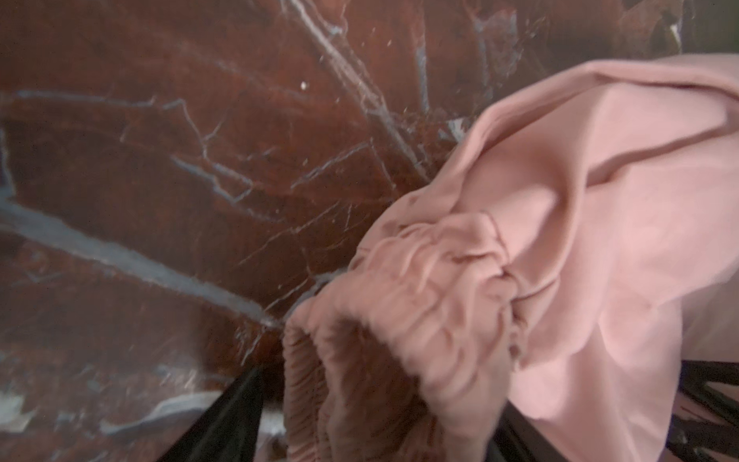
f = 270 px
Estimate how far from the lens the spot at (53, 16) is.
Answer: Somewhere near 7.3 cm.
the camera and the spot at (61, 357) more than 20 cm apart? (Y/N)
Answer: N
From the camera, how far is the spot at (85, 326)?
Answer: Approximately 8.0 cm.
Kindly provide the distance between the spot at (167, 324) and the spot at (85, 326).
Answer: Straight line: 2.2 cm.
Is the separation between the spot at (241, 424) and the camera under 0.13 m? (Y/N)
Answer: Y
